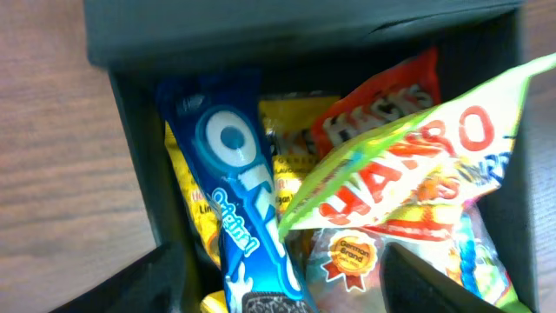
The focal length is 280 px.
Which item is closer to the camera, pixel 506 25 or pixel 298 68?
pixel 506 25

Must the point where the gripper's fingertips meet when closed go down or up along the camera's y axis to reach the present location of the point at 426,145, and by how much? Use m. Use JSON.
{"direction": "up", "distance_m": 0.038}

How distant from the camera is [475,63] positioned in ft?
0.534

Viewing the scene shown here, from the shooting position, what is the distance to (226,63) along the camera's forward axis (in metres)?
0.135

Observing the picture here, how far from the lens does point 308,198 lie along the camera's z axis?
0.361ft

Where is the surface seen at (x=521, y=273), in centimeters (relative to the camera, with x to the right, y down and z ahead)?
(14.0, 6.8, 16.2)

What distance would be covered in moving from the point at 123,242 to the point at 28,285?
0.205 ft

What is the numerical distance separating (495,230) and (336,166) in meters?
0.129

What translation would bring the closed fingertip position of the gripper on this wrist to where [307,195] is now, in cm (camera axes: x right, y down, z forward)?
(1.2, -1.8, 1.8)

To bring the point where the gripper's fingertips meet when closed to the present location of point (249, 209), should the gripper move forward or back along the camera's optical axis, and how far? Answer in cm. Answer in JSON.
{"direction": "forward", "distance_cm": 2.5}

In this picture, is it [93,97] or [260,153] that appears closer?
[260,153]

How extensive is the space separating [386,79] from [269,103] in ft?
0.227

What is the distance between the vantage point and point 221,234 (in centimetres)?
12.6

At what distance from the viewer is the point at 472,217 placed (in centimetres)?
15.8

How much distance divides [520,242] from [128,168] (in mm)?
241

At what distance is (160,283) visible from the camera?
0.084m

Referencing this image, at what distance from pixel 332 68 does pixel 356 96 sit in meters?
0.046

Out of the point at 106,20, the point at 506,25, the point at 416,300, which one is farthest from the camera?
the point at 506,25

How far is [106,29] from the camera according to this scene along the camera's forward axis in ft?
0.337

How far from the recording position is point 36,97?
168 mm

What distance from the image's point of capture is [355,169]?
0.358 ft

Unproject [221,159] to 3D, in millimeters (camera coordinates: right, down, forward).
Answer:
(-26, 1, 127)

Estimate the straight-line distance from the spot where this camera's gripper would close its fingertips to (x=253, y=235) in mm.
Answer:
26

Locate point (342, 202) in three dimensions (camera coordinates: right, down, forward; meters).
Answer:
(0.026, 0.018, 0.115)

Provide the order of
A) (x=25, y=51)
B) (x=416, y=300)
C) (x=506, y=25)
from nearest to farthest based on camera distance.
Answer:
(x=416, y=300)
(x=506, y=25)
(x=25, y=51)

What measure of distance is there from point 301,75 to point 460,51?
99mm
